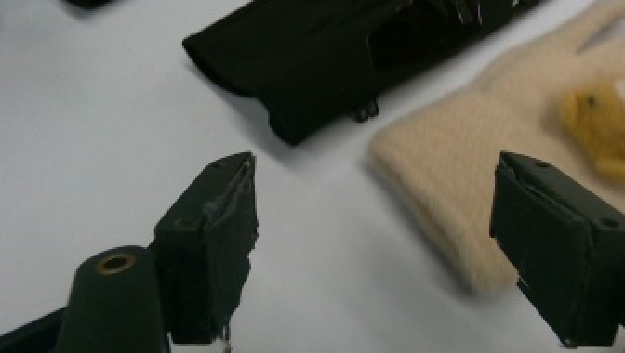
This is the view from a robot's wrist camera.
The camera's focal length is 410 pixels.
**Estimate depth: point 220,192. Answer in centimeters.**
8.1

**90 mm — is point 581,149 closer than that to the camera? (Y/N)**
N

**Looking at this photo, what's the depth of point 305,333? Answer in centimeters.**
14.0

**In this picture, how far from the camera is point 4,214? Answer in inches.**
7.0

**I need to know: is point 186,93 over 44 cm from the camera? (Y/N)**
N

